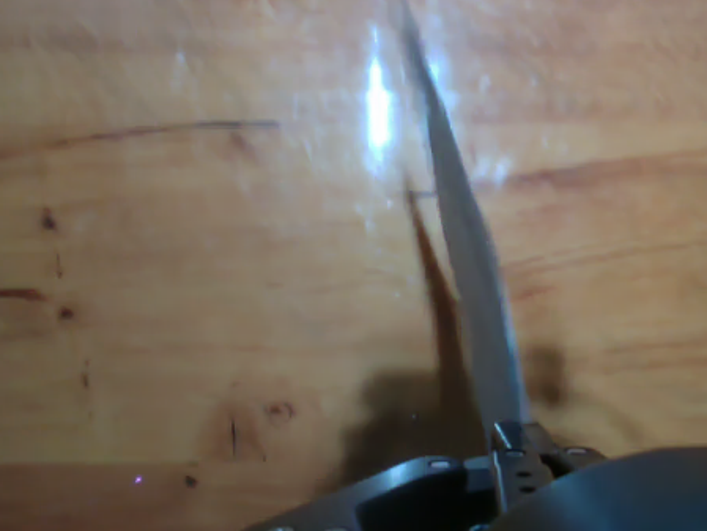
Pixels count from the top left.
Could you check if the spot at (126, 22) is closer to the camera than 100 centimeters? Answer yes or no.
Yes.
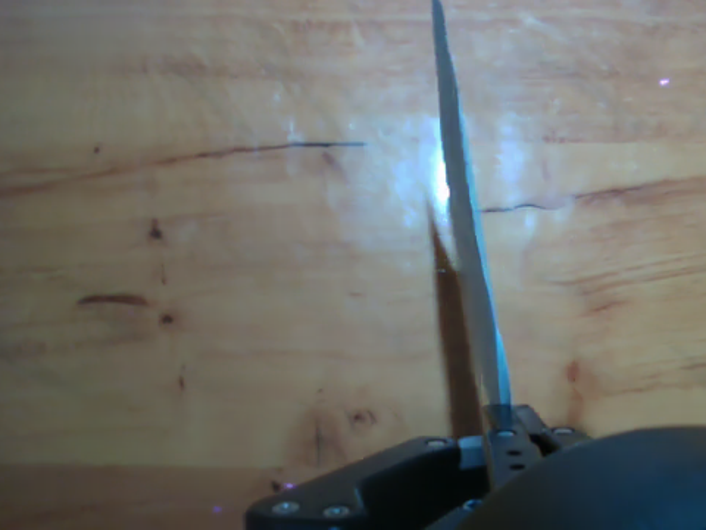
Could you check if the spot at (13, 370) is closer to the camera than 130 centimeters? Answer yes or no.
Yes.
